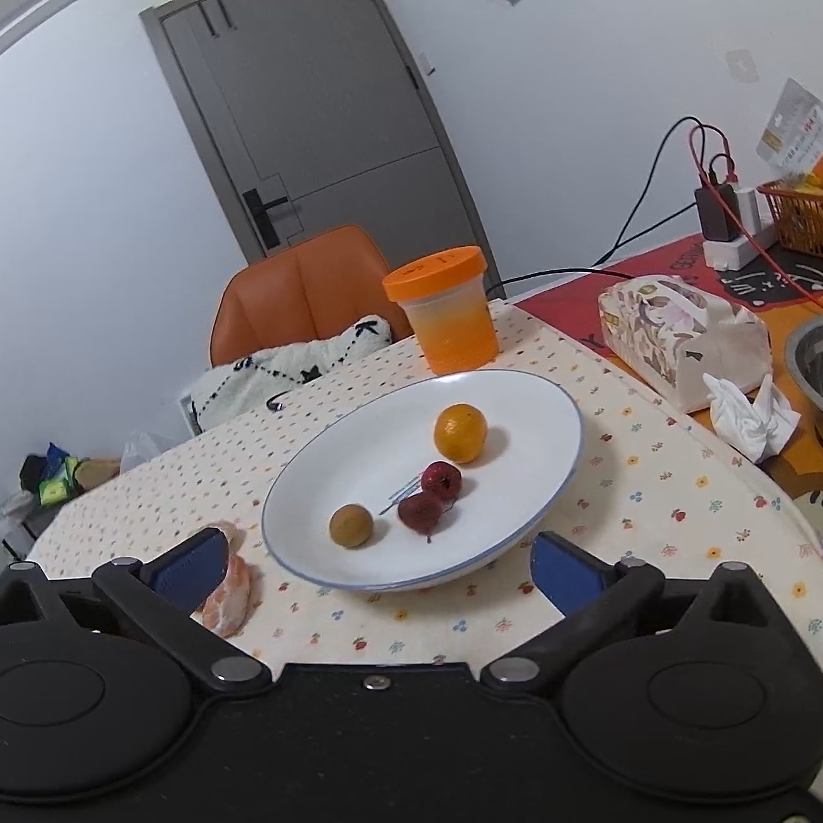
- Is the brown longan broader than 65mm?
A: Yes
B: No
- B: No
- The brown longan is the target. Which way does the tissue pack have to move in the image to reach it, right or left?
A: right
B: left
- B: left
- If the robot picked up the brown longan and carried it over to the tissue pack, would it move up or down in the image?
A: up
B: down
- A: up
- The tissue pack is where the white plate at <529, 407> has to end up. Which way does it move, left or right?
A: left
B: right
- B: right
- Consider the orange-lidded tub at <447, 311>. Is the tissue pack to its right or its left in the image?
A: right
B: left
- A: right
